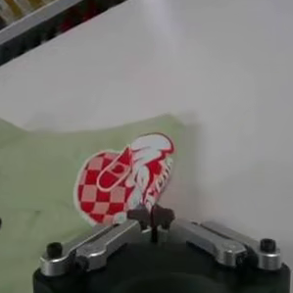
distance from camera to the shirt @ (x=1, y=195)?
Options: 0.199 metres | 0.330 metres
0.330 metres
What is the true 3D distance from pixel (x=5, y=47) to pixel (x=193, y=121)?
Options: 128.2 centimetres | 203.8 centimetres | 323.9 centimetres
128.2 centimetres
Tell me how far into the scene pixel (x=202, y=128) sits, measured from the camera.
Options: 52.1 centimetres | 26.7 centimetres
26.7 centimetres
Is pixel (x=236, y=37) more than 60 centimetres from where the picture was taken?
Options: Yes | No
No
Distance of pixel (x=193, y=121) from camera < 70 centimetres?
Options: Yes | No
Yes
